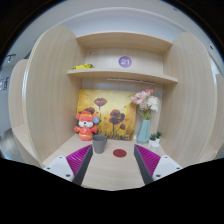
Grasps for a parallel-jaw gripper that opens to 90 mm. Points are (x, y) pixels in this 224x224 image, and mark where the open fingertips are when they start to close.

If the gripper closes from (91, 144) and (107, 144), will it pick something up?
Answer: Yes

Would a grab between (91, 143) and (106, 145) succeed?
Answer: Yes

